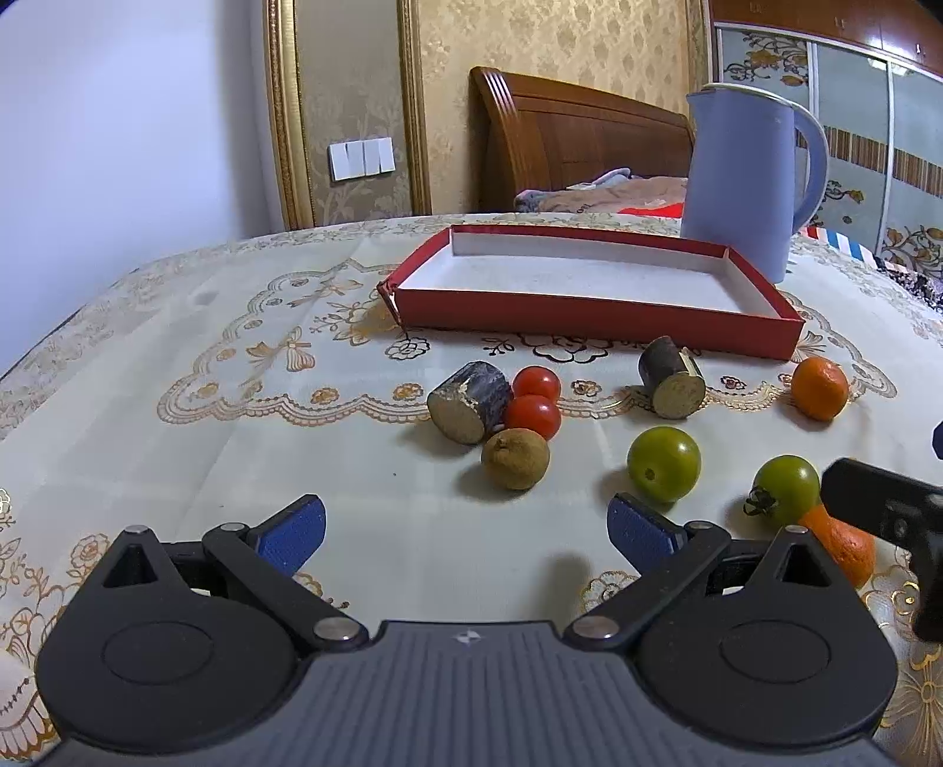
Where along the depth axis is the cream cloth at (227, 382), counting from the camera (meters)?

About 0.287 m from the camera.

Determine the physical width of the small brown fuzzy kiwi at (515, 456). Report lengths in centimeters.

Roughly 2.8 cm.

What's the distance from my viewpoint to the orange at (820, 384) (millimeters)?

That's 214 mm.

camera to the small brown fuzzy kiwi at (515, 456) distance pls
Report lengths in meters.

Roughly 0.190 m from the viewpoint.

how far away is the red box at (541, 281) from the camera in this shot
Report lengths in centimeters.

Maybe 40.9 cm.

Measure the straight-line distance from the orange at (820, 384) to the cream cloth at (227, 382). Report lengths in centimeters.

Around 40.3 cm.

